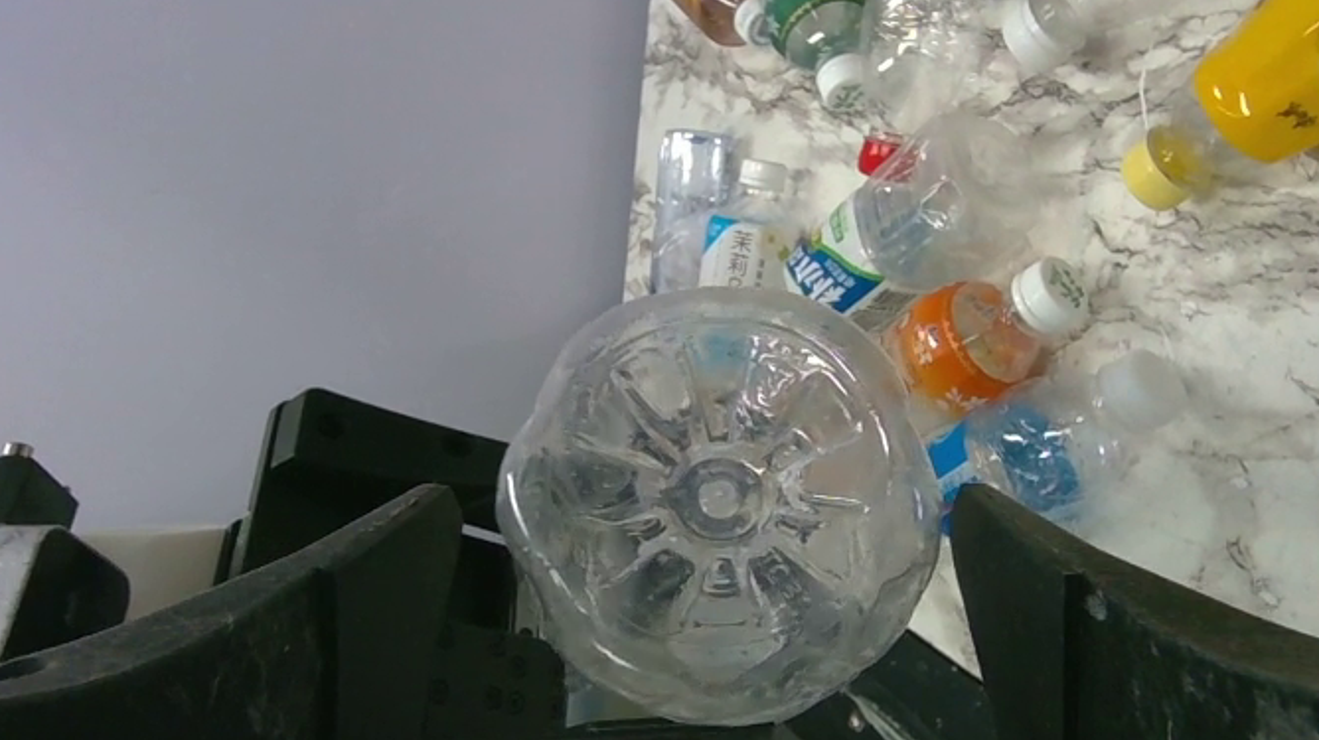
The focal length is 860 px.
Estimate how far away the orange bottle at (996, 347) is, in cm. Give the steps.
True span ~ 5.3 cm
Opposite edges: (964, 283), (1014, 383)
Span in pixels = sqrt((1014 - 964)**2 + (383 - 283)**2) = 112 px
Distance from the camera = focal length * true span / span in pixels = 860 * 5.3 / 112 = 40.7 cm
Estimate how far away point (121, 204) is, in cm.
66.6
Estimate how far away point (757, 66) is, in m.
0.635
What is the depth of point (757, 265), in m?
0.562
